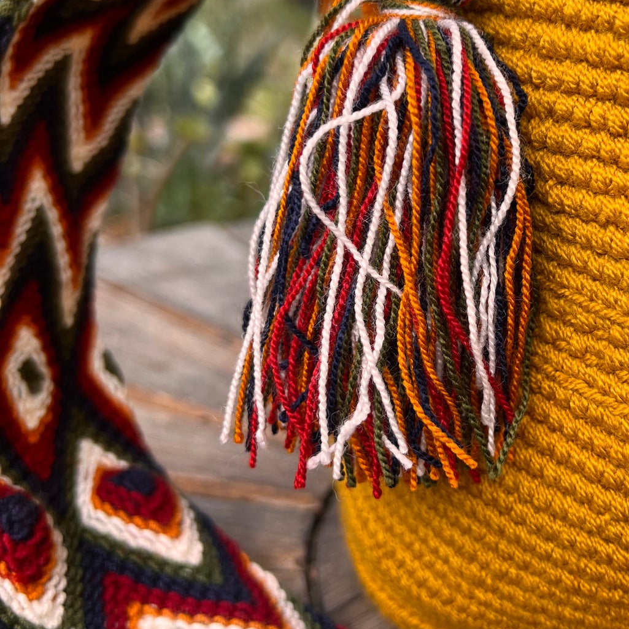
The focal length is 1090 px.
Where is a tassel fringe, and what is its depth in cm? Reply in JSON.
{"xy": [390, 255], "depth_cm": 19.2}
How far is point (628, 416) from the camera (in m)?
0.198
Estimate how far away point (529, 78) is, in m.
0.202
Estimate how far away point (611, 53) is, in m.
0.192
